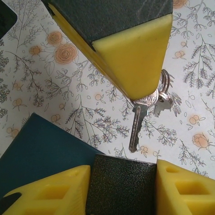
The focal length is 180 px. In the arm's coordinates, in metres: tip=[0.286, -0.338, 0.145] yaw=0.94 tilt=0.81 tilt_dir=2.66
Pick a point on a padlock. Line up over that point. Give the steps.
Padlock: pixel (121, 181)
Going straight down, the gripper lands at: (120, 171)
Error right in the picture ≈ 0.002 m
Error up in the picture ≈ -0.005 m
Picture right, in the arm's axes = (cos(yaw), sin(yaw)) = (cos(0.94), sin(0.94)) = (0.590, 0.808)
Picture up, in the arm's axes = (-sin(yaw), cos(yaw)) = (-0.808, 0.590)
Move = error right * picture right + error up * picture up = 0.002 * (0.590, 0.808) + (-0.005) * (-0.808, 0.590) = (0.005, -0.001) m
New position = tip + move = (0.286, -0.338) + (0.005, -0.001) = (0.291, -0.339) m
Length of the move = sqrt(0.005^2 + (-0.001)^2) = 0.005 m
Lined up already (within 0.02 m)? 0.005 < 0.02, so yes
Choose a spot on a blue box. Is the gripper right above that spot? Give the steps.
Blue box: pixel (35, 154)
Going straight down, the gripper lands at: (120, 171)
Error right in the picture ≈ -0.052 m
Error up in the picture ≈ 0.010 m
Picture right, in the arm's axes = (cos(yaw), sin(yaw)) = (cos(0.94), sin(0.94)) = (0.590, 0.808)
Picture up, in the arm's axes = (-sin(yaw), cos(yaw)) = (-0.808, 0.590)
Move = error right * picture right + error up * picture up = -0.052 * (0.590, 0.808) + 0.010 * (-0.808, 0.590) = (-0.039, -0.036) m
New position = tip + move = (0.286, -0.338) + (-0.039, -0.036) = (0.247, -0.374) m
Length of the move = sqrt((-0.039)^2 + (-0.036)^2) = 0.053 m
Lined up (within 0.02 m)? 0.053 >= 0.02, so no
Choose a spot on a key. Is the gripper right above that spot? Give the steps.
Key: pixel (135, 130)
Going straight down, the gripper lands at: (120, 171)
Error right in the picture ≈ 0.009 m
Error up in the picture ≈ 0.021 m
Picture right, in the arm's axes = (cos(yaw), sin(yaw)) = (cos(0.94), sin(0.94)) = (0.590, 0.808)
Picture up, in the arm's axes = (-sin(yaw), cos(yaw)) = (-0.808, 0.590)
Move = error right * picture right + error up * picture up = 0.009 * (0.590, 0.808) + 0.021 * (-0.808, 0.590) = (-0.012, 0.020) m
New position = tip + move = (0.286, -0.338) + (-0.012, 0.020) = (0.274, -0.318) m
Length of the move = sqrt((-0.012)^2 + 0.020^2) = 0.023 m
Lined up (within 0.02 m)? 0.023 >= 0.02, so no
